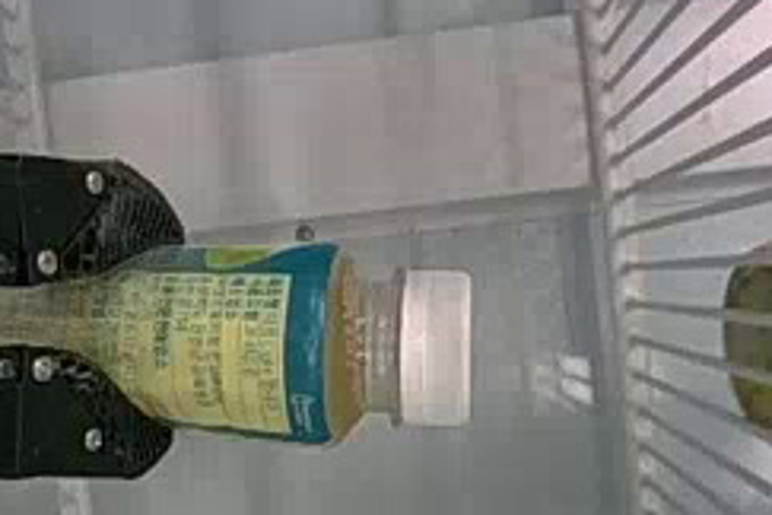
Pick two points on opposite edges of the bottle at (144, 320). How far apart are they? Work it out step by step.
True size ≈ 4.1 cm
Endpoints: (144, 255), (144, 411)
Size in pixels = 411 - 255 = 156 px
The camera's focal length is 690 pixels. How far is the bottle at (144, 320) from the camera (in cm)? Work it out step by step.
Distance = focal length · true size / size in pixels = 690 · 4.1 / 156 = 18.1 cm
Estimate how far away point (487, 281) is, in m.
0.35
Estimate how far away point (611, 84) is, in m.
0.31
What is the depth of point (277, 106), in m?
0.34
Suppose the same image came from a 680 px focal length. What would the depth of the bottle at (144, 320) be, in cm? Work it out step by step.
Distance = focal length · true size / size in pixels = 680 · 4.1 / 156 = 17.9 cm
